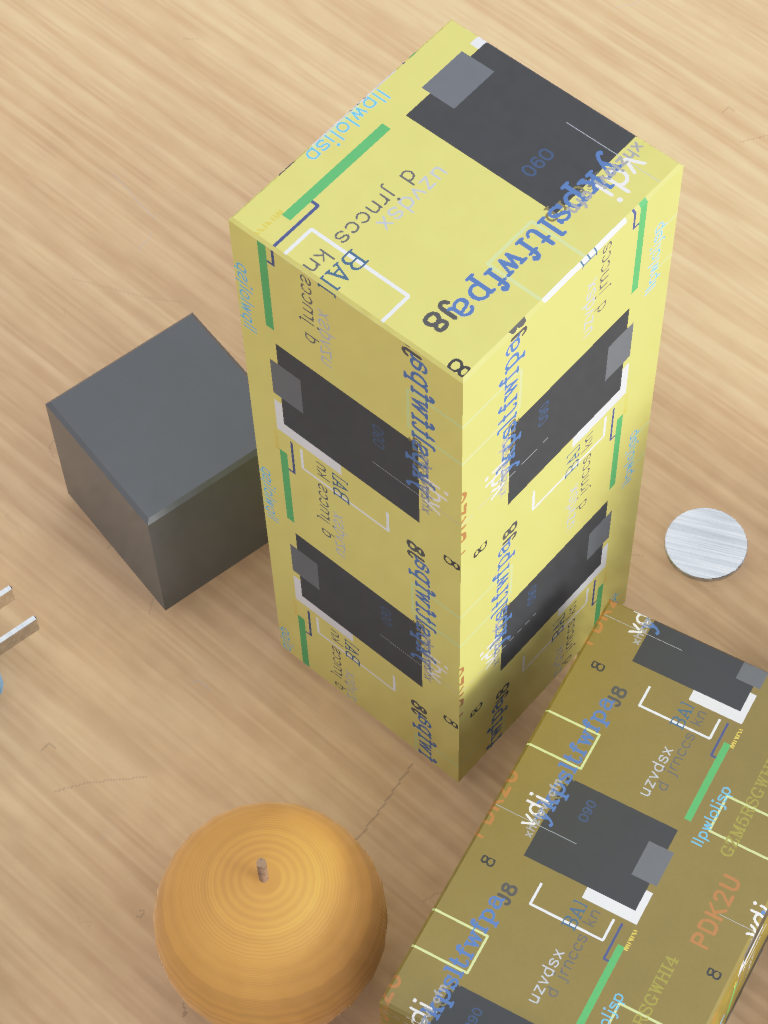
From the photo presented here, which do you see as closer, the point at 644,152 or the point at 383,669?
the point at 644,152

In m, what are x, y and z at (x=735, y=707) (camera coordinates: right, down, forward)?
(0.091, 0.050, 0.621)

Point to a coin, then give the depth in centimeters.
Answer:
(705,544), 71.7 centimeters

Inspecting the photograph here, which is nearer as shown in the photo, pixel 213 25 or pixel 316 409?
pixel 316 409

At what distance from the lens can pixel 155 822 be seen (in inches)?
26.66

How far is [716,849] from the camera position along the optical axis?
60.1 cm

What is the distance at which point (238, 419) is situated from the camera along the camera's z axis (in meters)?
0.684

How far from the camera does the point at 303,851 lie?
61.3cm

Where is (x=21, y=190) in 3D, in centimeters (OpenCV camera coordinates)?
(-11.9, -10.6, 79.4)

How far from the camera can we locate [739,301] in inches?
30.10

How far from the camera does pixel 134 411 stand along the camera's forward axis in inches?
27.02

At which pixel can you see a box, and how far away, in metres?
(454, 386), 0.511 metres

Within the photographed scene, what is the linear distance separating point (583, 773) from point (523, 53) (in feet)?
0.997

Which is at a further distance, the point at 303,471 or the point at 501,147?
the point at 303,471

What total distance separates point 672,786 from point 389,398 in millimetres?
140

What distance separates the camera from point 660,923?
0.592 m

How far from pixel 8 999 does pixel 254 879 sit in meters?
0.091

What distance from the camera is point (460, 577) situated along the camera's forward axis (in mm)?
579

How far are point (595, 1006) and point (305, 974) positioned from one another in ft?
0.245
